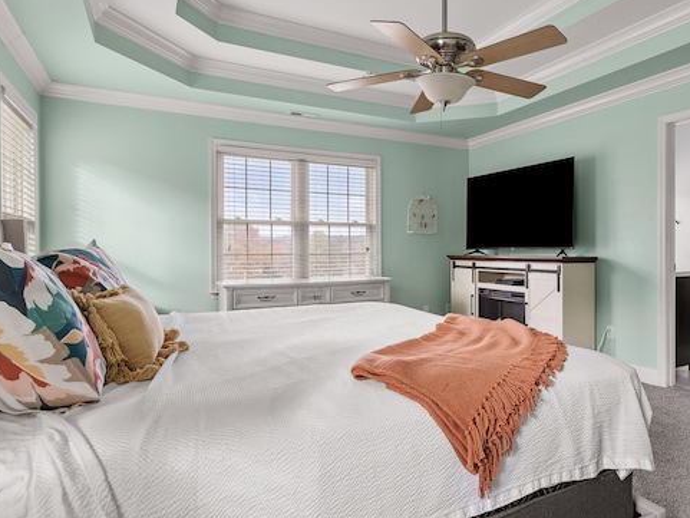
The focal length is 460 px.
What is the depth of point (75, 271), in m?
1.830
